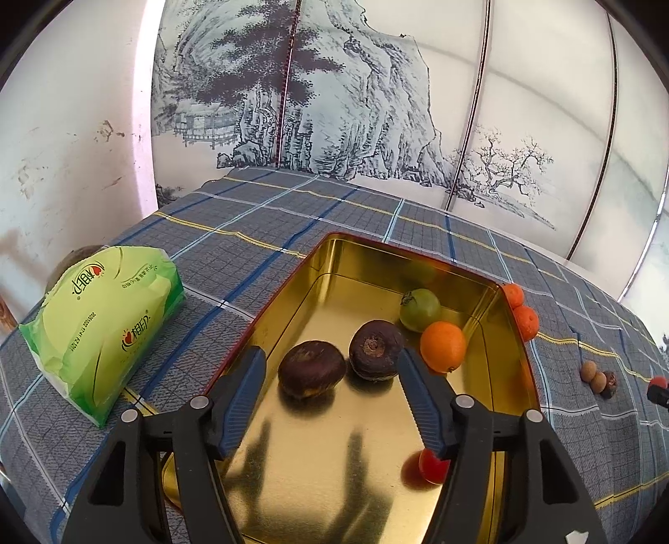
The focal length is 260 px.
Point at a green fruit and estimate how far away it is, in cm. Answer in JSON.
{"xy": [420, 310], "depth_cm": 19.4}
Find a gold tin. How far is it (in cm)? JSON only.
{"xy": [368, 263], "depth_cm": 24.0}
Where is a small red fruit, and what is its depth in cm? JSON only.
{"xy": [430, 465], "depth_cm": 10.3}
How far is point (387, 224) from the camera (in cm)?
39.8
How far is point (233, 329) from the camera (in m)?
0.186
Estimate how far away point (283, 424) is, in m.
0.134
